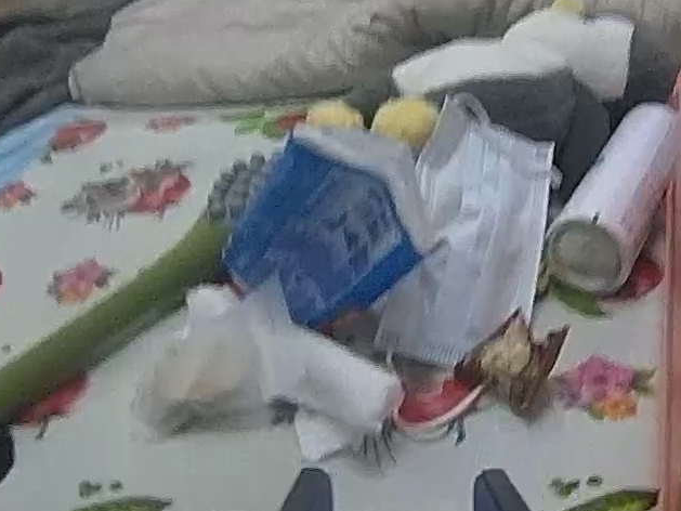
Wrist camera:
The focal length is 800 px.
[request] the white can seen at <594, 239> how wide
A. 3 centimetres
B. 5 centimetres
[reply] B. 5 centimetres
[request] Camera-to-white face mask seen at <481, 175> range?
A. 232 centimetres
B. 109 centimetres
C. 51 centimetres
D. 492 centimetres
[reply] C. 51 centimetres
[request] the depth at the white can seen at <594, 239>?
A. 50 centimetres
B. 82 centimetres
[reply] A. 50 centimetres
